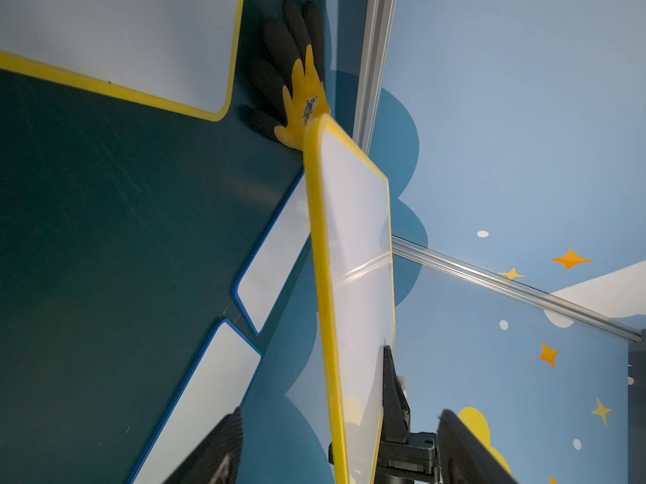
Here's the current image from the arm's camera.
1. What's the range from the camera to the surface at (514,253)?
I'd estimate 63.3cm.
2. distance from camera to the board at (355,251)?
14.7cm.
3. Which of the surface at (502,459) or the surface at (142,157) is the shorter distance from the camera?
The surface at (142,157) is nearer the lens.
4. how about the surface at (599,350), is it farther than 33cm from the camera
yes
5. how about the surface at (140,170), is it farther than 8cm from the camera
yes
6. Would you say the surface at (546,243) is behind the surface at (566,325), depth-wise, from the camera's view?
no
